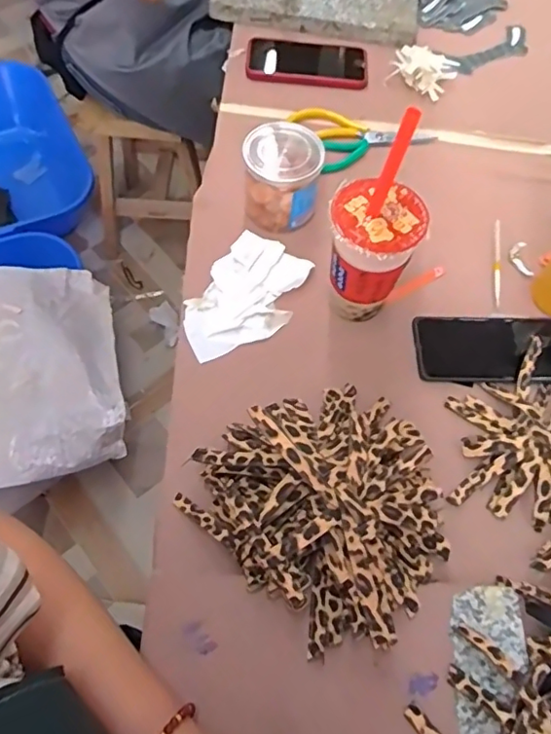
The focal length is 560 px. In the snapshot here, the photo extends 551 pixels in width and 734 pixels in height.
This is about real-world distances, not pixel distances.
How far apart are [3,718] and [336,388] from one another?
37.7 cm

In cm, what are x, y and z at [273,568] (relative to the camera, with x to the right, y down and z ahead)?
(-0.2, 15.2, 42.0)

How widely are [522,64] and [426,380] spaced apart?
1.793ft

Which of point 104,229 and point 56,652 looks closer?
point 56,652

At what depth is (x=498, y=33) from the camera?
844 millimetres

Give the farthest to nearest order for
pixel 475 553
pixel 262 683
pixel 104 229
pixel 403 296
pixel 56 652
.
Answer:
pixel 104 229, pixel 403 296, pixel 475 553, pixel 262 683, pixel 56 652

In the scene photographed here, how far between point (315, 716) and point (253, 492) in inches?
6.74

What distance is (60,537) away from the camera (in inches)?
45.17

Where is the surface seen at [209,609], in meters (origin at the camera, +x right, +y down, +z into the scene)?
(-0.051, 0.190, 0.436)

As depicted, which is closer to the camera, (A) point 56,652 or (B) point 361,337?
(A) point 56,652

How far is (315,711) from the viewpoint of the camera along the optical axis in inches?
16.00

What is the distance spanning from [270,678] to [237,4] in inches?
33.18

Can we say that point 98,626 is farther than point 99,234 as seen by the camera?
No

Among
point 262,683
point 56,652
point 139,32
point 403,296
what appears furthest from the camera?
point 139,32

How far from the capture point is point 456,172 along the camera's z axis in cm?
69.8

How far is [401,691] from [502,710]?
0.244 feet

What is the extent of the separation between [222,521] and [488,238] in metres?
0.45

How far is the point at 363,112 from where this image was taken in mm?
760

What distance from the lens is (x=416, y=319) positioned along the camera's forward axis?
594 mm

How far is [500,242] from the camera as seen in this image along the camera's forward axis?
2.136ft

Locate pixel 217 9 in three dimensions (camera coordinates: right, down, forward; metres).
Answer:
(-0.084, -0.517, 0.805)

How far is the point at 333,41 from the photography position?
802 mm

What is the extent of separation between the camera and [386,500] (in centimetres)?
44.6
